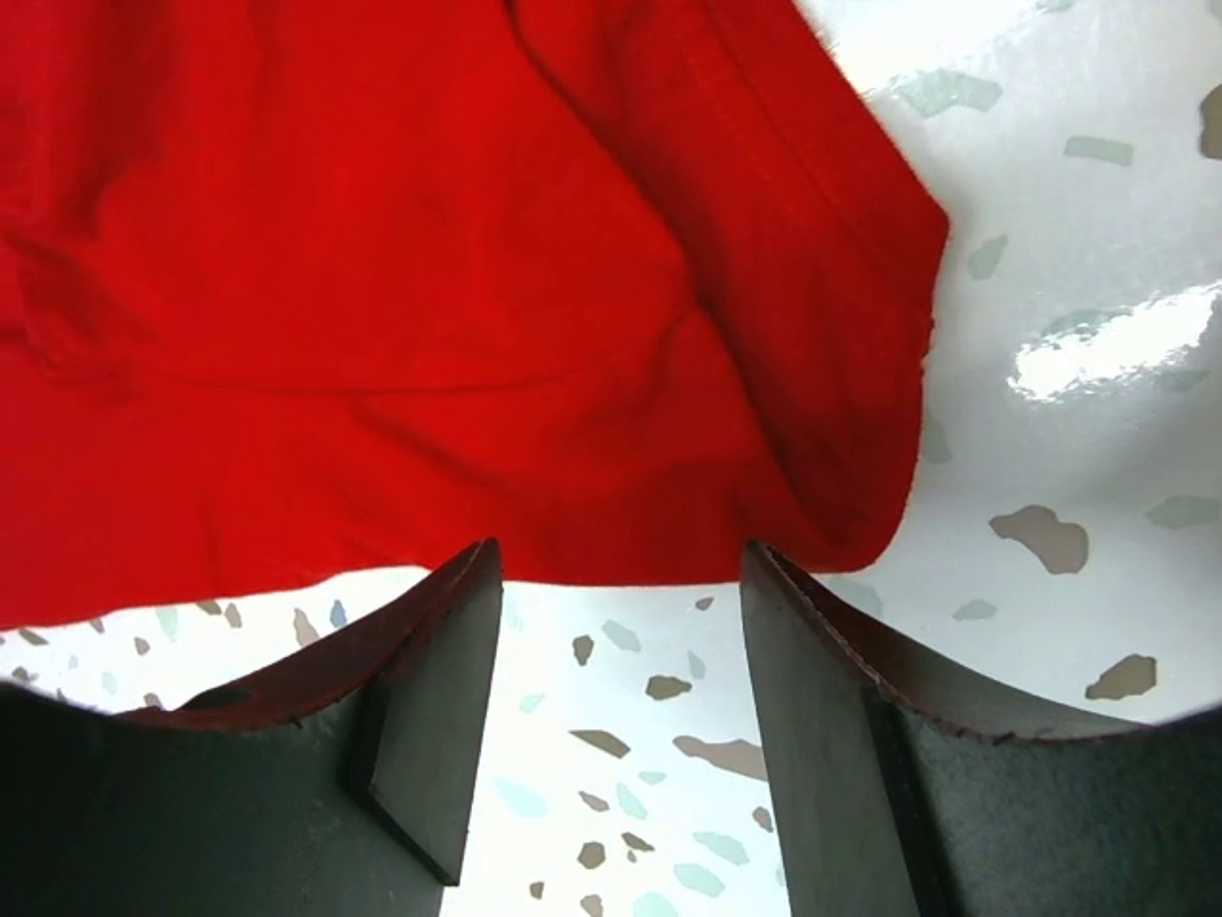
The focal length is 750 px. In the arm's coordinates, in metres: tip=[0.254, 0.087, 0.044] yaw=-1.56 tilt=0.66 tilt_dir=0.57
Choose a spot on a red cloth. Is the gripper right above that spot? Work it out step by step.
Red cloth: at (396, 281)
Where the gripper would land: (667, 511)
Error right in the picture: about -0.069 m
Error up in the picture: about 0.050 m
Picture right, in the arm's axes = (cos(yaw), sin(yaw)) = (cos(-1.56), sin(-1.56)) = (0.011, -1.000)
Picture up, in the arm's axes = (-sin(yaw), cos(yaw)) = (1.000, 0.011)
Move = error right * picture right + error up * picture up = -0.069 * (0.011, -1.000) + 0.050 * (1.000, 0.011) = (0.049, 0.070) m
New position = tip + move = (0.254, 0.087) + (0.049, 0.070) = (0.303, 0.157) m
Distance to move = sqrt(0.049^2 + 0.070^2) = 0.085 m
Lined up (within 0.02 m)? 0.085 >= 0.02, so no
